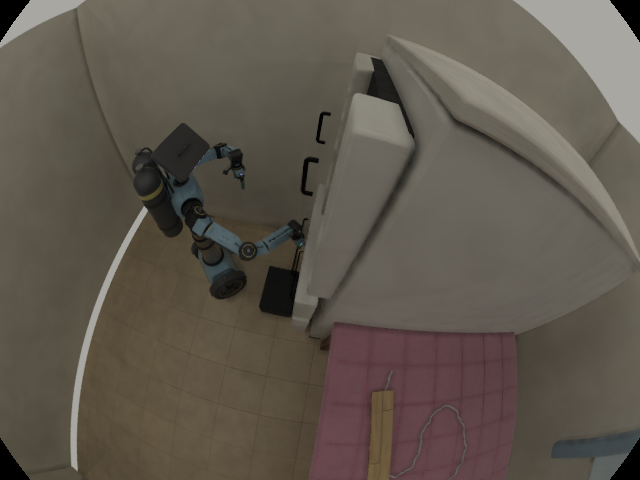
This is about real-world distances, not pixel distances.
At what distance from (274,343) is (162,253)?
1539 mm

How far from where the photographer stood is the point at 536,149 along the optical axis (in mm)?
215

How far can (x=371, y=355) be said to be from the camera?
114.0cm

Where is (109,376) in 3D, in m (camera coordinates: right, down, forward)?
(-2.074, 1.345, 1.237)

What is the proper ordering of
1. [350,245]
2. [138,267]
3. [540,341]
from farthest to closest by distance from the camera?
[138,267], [540,341], [350,245]

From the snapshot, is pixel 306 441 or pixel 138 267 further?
pixel 138 267

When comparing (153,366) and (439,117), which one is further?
(153,366)

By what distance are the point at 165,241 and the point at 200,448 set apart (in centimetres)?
213.8

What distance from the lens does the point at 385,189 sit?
1.427 feet

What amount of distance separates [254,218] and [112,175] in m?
1.747

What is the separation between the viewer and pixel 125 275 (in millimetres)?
1828

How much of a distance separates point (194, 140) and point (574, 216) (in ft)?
4.784

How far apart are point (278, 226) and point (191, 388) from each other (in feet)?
6.058

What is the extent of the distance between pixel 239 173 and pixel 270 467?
2.273m

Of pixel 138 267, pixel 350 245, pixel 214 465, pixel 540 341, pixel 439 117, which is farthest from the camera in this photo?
pixel 138 267

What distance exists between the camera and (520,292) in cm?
66.3

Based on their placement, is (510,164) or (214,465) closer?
(510,164)

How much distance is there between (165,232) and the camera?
1.070m

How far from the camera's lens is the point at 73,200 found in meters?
1.168

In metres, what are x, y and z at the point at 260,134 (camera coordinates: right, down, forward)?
(-0.428, -0.759, 1.473)

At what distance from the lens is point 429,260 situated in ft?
1.825

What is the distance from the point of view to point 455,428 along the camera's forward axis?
0.893 m

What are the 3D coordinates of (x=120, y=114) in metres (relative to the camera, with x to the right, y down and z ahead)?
(-1.811, -1.140, 1.257)
